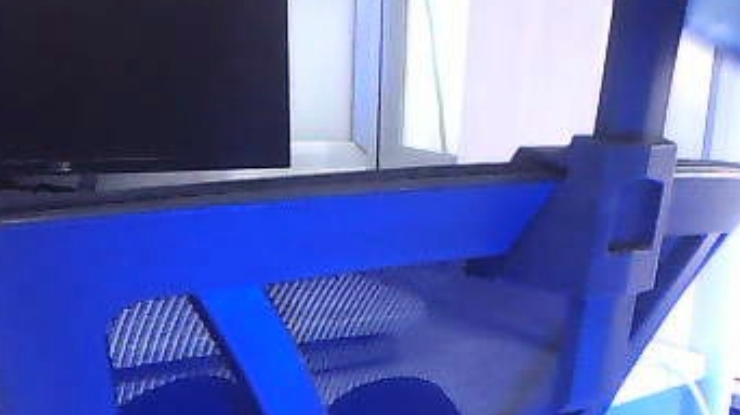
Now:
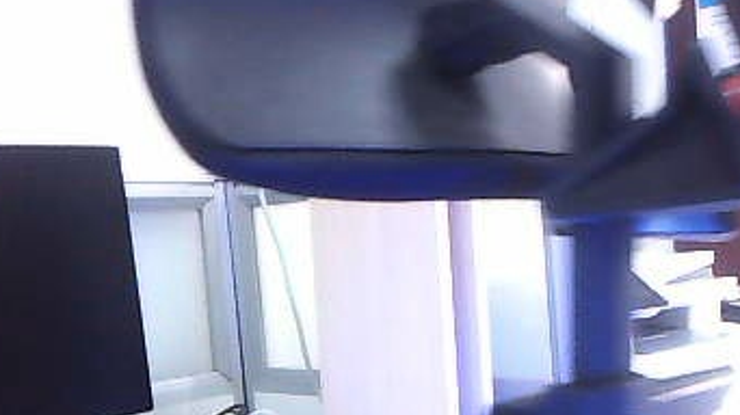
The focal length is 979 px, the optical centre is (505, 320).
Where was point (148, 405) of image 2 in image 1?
[285, 161]
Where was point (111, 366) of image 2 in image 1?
[251, 114]
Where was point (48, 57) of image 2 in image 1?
out of view
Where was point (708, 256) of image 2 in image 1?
out of view
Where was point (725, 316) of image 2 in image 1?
out of view
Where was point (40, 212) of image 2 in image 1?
out of view
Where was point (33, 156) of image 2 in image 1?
out of view
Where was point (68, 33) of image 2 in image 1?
out of view
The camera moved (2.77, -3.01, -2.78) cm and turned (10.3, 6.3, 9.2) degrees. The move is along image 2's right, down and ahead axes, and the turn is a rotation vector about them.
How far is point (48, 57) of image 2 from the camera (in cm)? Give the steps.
Match in image 1: out of view, so can't triangulate
Depth by eye ≈ 130.4 cm
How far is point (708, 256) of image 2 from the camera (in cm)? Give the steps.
Match in image 1: out of view, so can't triangulate
Depth by eye ≈ 142.3 cm
